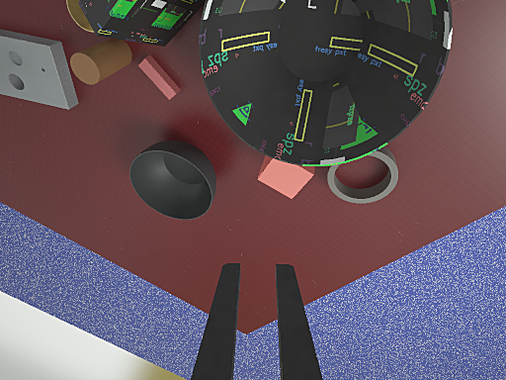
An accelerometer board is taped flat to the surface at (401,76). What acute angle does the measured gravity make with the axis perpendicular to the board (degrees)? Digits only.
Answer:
61
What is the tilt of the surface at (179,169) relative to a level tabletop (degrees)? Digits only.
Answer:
0
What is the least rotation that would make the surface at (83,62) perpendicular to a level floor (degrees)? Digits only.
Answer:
90
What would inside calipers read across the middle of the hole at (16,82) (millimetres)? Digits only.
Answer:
25
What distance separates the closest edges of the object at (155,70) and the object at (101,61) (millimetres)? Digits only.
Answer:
17
